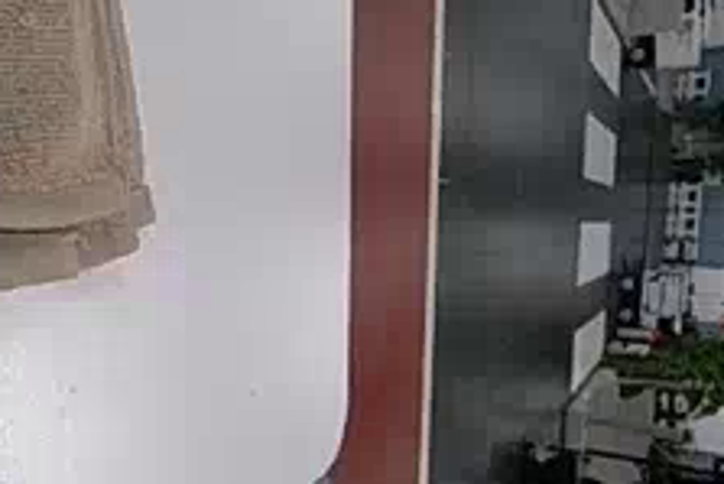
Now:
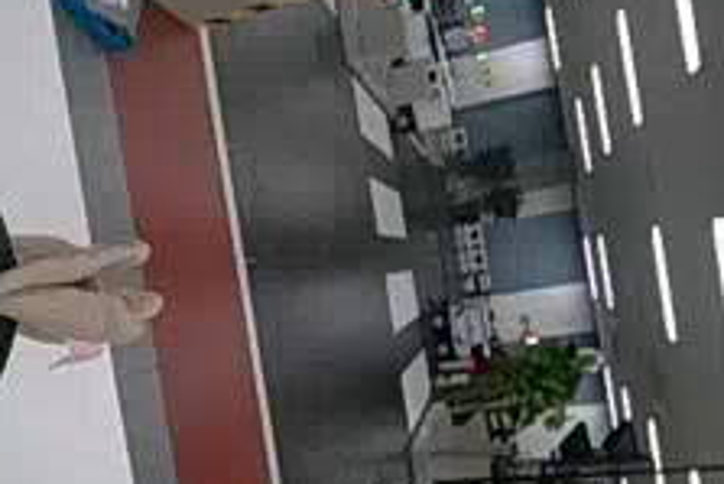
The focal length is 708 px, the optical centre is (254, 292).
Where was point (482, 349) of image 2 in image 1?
[672, 322]
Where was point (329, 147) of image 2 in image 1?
[551, 72]
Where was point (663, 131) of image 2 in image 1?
out of view
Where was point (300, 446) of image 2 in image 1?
[456, 382]
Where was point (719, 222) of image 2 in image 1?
out of view
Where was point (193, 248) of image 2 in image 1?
[388, 157]
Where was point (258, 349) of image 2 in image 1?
[433, 275]
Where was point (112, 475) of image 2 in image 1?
[330, 381]
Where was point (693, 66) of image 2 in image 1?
out of view
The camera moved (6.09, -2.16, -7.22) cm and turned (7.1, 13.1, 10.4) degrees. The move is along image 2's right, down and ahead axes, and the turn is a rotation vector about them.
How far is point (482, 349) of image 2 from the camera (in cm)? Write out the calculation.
Same point in image 1: (672, 322)
Lens distortion: small
Corrected for the turn = (672, 322) rotated by (-7.1, -13.1, -10.4) degrees = (485, 348)
Parallax in x = 485 - 482 = 3 px, too small to triangulate
Estimated depth: about 893.4 cm
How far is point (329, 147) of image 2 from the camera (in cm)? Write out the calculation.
Same point in image 1: (551, 72)
Lens distortion: small
Corrected for the turn = (551, 72) rotated by (-7.1, -13.1, -10.4) degrees = (337, 144)
Parallax in x = 337 - 329 = 8 px, too small to triangulate
Estimated depth: about 517.3 cm
